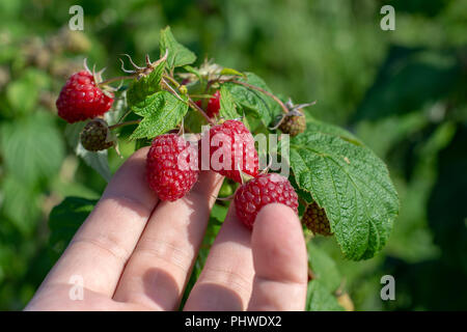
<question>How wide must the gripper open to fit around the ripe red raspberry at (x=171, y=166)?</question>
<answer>0.6 inches</answer>
